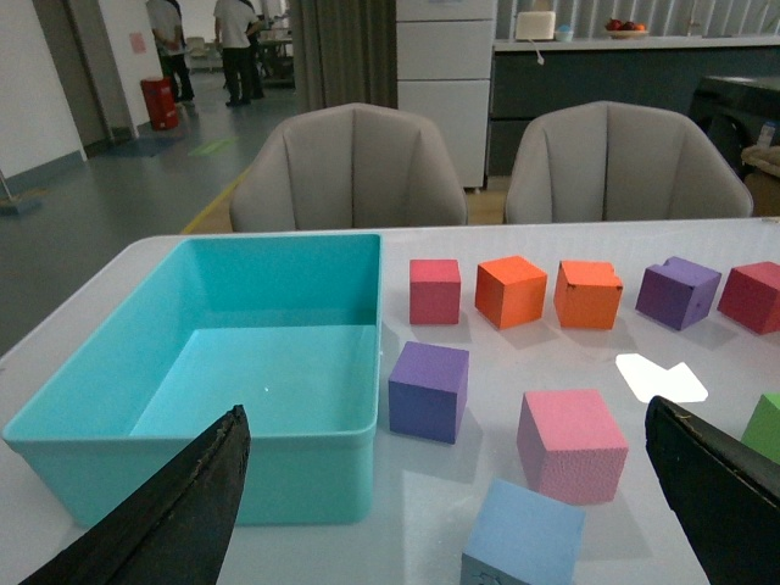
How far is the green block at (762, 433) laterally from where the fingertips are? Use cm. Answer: Right: 28.8 centimetres.
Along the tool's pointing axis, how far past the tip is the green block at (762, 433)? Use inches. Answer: 7.9 inches.
